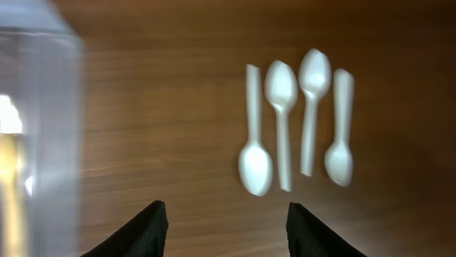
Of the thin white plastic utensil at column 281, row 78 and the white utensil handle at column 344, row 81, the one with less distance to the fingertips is the thin white plastic utensil.
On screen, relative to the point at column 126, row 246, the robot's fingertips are higher.
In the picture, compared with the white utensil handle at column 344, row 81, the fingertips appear lower.
